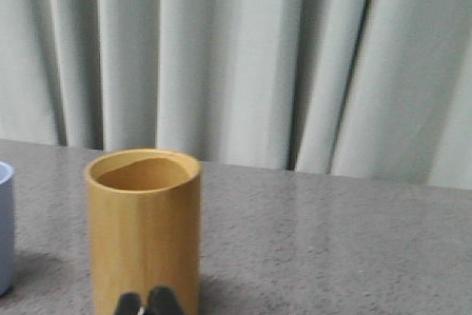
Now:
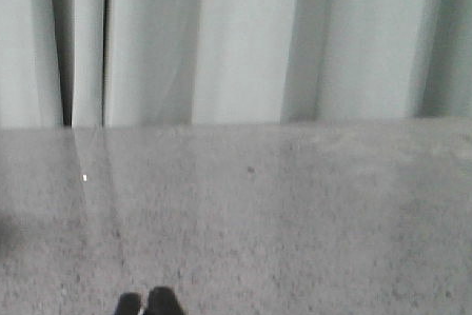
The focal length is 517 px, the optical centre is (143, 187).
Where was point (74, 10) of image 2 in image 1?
[318, 57]
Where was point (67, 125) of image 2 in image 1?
[291, 169]
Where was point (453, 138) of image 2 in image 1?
out of view
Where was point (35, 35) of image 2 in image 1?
[274, 81]
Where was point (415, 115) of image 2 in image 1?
out of view
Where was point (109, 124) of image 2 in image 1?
[335, 173]
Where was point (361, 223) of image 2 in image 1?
out of view
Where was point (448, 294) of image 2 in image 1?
out of view
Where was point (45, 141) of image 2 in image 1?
[270, 188]
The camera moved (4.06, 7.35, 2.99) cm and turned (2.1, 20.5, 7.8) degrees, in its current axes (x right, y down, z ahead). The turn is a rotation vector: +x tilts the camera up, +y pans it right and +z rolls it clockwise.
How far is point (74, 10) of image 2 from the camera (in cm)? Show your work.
Same point in image 1: (318, 57)
Lens distortion: small
Without the rotation = (318, 57) rotated by (-2.1, -20.5, -7.8) degrees = (110, 74)
Shift in y = 74 − 10 = 64 px
Pixels from centre = 74 − 187 = -113 px
Depth = (focal length × move down − pixels from centre × move ahead) ÷ shift = (517 × 7.35 − (-113) × 2.99) ÷ 64 = (3799.95 − (-337.87)) ÷ 64 = 4137.82 ÷ 64 = 64.7 cm
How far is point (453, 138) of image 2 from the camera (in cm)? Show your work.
Same point in image 1: out of view, so can't triangulate
Depth by eye ≈ 59.3 cm
